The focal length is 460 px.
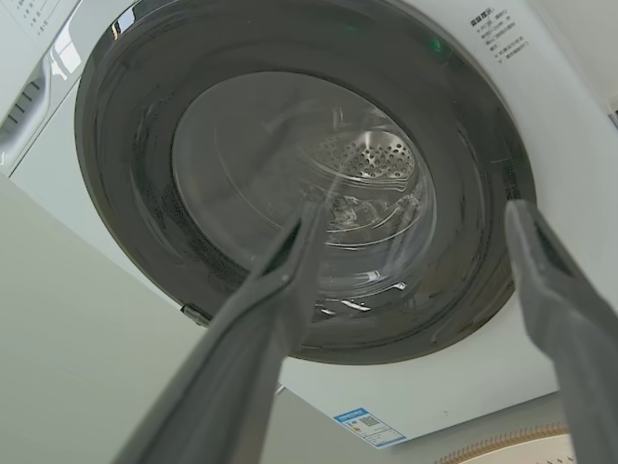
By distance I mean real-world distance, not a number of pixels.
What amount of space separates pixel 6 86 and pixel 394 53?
1.422 ft

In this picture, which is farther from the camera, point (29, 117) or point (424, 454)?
point (424, 454)

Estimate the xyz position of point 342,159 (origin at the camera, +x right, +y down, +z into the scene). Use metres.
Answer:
(0.037, -0.084, 0.533)

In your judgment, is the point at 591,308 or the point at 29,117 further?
the point at 29,117

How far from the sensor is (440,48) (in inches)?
13.09

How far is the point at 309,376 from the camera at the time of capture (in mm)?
742

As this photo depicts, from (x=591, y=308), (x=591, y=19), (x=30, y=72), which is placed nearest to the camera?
(x=591, y=308)

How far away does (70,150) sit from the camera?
1.902 feet

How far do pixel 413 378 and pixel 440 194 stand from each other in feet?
1.127

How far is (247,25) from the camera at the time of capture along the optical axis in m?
0.381

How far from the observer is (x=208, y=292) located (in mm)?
642

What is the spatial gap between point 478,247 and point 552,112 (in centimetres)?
15.6

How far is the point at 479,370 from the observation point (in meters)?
0.631

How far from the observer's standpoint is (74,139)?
52.2 centimetres

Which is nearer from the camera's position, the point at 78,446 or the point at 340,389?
the point at 340,389

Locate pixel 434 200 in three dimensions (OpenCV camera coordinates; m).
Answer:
(0.132, -0.033, 0.477)

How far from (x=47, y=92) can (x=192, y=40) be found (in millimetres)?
214

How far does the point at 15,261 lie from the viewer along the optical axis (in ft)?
4.156

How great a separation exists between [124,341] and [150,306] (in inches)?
4.47

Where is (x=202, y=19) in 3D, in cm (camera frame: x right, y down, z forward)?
(-8.7, -17.4, 38.6)

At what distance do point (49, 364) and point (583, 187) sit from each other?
1.241 m

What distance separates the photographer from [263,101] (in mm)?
487

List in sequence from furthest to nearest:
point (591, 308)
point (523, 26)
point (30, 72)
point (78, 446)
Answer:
point (78, 446)
point (30, 72)
point (523, 26)
point (591, 308)
